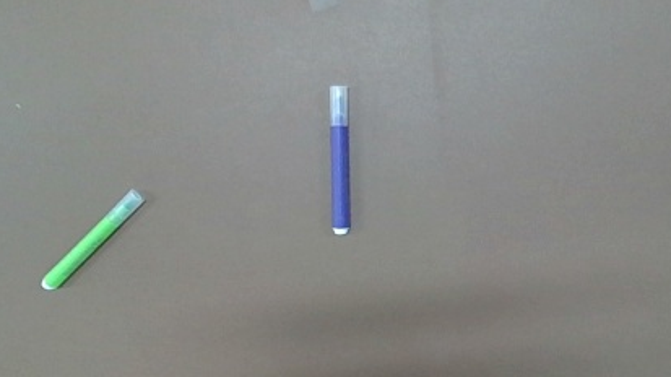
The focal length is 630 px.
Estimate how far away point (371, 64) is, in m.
0.55
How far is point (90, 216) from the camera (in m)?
0.60
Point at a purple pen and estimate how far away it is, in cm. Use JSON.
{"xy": [337, 95], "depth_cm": 55.7}
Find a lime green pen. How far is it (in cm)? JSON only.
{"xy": [127, 205], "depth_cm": 58.7}
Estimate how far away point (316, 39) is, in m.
0.56
